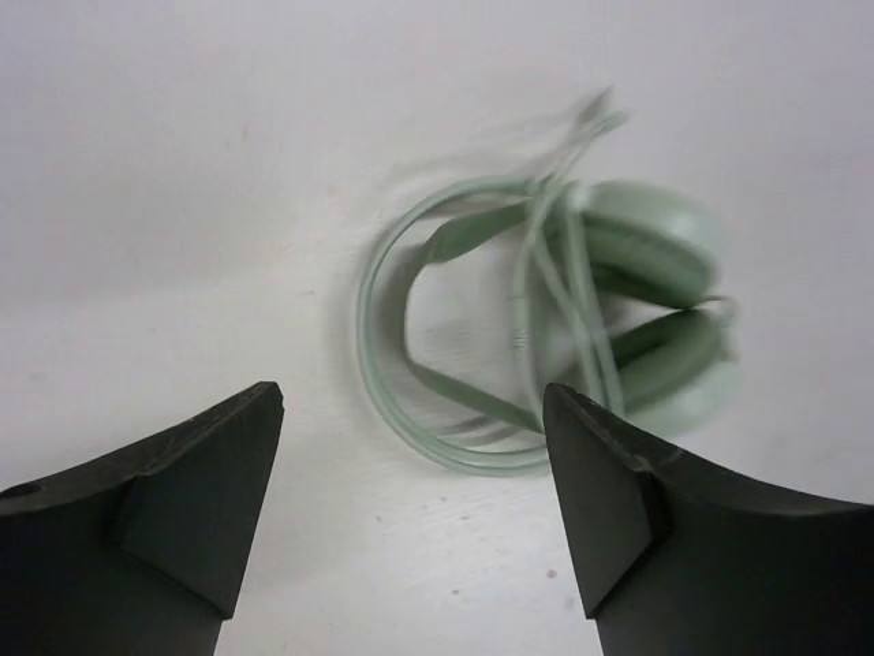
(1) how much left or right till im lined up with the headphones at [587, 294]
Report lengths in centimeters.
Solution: right by 9.3
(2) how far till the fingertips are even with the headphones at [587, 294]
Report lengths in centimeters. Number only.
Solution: 13.5
